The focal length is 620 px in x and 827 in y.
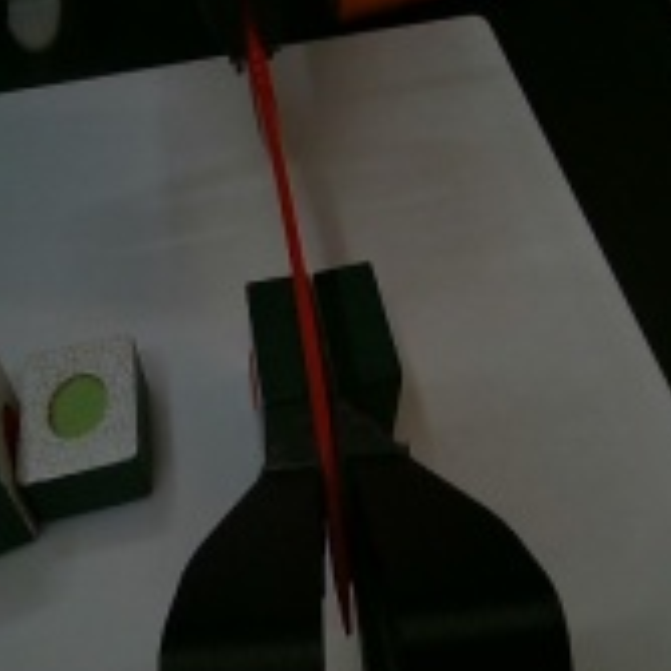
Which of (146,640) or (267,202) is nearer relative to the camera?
(146,640)

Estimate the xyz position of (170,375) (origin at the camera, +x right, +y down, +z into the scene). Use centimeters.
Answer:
(-6.2, 1.1, 23.2)

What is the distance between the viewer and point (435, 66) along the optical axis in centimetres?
31.8

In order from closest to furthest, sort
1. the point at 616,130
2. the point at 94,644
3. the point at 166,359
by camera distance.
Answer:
the point at 94,644, the point at 166,359, the point at 616,130

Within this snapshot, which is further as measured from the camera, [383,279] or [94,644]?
[383,279]

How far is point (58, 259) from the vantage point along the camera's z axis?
0.255 meters

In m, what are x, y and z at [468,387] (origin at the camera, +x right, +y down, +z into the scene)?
(0.050, 0.015, 0.236)

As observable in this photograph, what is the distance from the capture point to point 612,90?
1.046ft

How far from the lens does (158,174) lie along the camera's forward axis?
278 mm

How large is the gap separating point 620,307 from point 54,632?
230mm

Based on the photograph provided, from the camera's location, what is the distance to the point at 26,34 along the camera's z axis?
31.7cm

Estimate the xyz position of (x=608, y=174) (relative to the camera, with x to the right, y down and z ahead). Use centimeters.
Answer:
(12.6, -5.6, 29.2)

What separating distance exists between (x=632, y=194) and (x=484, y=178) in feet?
0.224

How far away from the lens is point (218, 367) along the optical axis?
0.235 m

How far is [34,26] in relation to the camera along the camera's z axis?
0.317 m

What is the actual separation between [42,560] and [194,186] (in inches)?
5.30

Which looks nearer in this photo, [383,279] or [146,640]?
[146,640]

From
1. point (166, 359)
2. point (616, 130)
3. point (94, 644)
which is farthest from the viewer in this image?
point (616, 130)

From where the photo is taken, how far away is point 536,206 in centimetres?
27.9

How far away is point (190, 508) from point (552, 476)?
0.127 m

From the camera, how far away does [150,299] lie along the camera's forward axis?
0.812 ft

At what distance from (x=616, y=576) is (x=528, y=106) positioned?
177 millimetres

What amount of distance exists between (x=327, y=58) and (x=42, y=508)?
211mm
